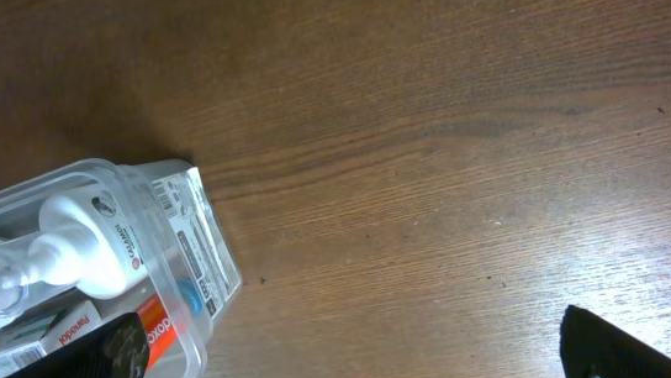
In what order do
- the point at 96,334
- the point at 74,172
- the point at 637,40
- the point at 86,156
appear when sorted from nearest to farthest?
the point at 96,334
the point at 74,172
the point at 637,40
the point at 86,156

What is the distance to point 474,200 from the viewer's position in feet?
0.893

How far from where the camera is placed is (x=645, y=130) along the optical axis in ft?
0.817

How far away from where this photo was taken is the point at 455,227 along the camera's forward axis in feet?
0.911

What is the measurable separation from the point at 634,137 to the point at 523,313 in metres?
0.137

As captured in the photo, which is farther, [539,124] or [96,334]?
[539,124]

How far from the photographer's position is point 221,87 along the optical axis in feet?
0.917

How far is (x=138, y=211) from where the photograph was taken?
20.2cm

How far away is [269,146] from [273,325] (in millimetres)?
139

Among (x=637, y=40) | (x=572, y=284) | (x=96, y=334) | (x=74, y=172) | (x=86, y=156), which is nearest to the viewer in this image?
(x=96, y=334)

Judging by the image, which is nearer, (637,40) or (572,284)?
(637,40)

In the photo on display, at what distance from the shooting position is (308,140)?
0.915ft

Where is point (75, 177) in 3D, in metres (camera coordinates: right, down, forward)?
(-0.128, -0.006, 0.197)

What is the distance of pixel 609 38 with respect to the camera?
0.242 meters

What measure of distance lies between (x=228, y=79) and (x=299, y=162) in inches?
2.95

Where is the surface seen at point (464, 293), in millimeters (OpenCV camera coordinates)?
(93, 75, 286)

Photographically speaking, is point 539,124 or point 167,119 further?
point 167,119

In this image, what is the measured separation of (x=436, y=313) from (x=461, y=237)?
0.060 m

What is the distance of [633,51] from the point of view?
24.1 cm

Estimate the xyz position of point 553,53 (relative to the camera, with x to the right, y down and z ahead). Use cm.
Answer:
(13.6, -8.5, 24.8)

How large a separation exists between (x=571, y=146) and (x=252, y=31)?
0.734 ft

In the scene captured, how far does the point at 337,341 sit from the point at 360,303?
3.8 centimetres

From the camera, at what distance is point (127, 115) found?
0.293 metres
